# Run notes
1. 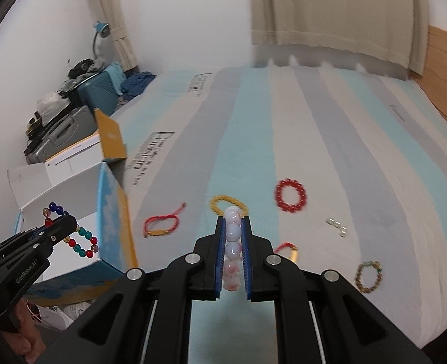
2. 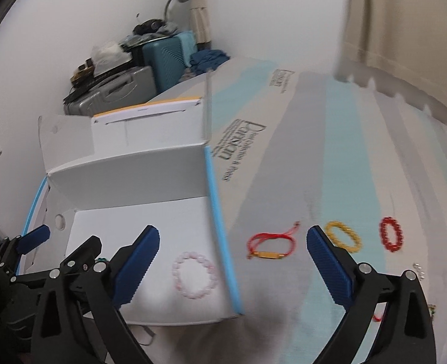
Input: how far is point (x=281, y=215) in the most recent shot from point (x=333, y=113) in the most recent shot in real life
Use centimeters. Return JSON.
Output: {"result_cm": 53.8}
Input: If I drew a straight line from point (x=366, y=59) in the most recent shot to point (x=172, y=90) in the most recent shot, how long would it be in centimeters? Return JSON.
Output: {"result_cm": 101.8}
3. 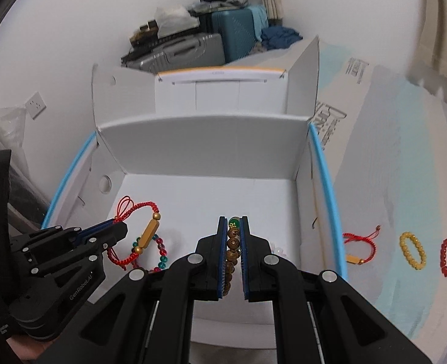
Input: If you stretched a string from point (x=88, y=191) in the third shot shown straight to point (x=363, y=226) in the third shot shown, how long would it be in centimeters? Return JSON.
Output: {"result_cm": 44.8}
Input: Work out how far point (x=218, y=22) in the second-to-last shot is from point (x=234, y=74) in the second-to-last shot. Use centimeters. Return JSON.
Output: {"result_cm": 48.7}
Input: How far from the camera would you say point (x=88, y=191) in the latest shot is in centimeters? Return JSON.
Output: {"result_cm": 25.5}
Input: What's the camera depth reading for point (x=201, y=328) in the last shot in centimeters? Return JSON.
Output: {"result_cm": 18.7}
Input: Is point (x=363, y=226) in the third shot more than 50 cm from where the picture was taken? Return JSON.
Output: {"result": false}
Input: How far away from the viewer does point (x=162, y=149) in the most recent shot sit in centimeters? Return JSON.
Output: {"result_cm": 28.8}
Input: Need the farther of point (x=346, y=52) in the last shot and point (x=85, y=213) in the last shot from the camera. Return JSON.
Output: {"result": "point (x=346, y=52) in the last shot"}
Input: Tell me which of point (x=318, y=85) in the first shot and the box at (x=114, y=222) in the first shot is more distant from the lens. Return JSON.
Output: {"result": "point (x=318, y=85) in the first shot"}
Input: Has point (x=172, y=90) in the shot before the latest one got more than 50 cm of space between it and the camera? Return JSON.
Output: {"result": true}
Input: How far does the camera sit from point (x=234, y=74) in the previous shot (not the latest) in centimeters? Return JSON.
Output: {"result_cm": 87.9}
